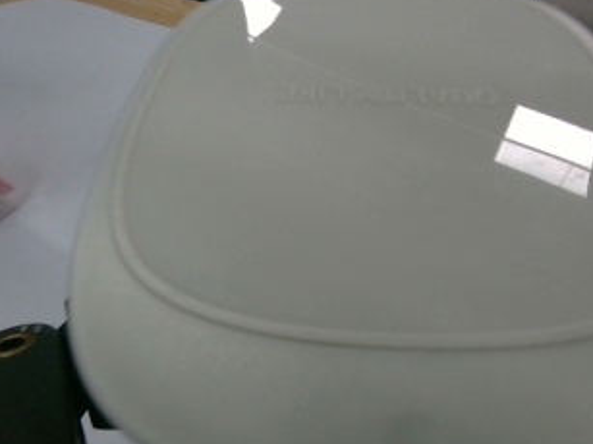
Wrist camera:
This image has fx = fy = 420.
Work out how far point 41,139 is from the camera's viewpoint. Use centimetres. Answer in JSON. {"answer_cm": 32.0}
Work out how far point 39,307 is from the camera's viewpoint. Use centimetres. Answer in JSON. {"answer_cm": 23.6}
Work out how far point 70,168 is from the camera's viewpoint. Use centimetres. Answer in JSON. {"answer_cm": 29.9}
